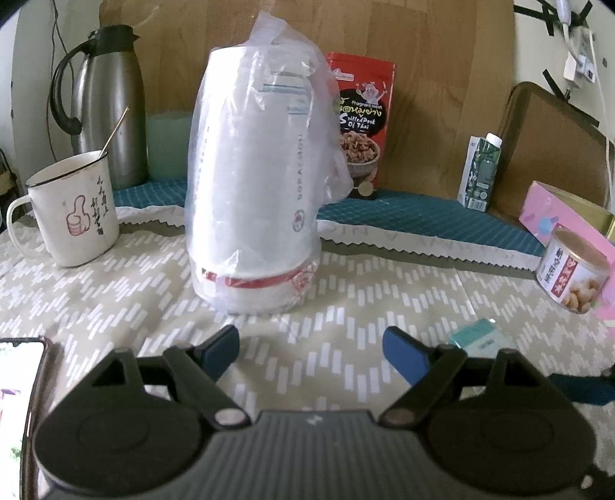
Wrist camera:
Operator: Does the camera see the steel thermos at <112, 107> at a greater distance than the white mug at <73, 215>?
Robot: Yes
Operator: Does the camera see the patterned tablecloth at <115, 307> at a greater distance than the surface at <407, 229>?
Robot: No
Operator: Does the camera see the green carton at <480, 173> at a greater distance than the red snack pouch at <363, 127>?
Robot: Yes
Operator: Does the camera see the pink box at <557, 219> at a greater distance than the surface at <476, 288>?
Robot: Yes
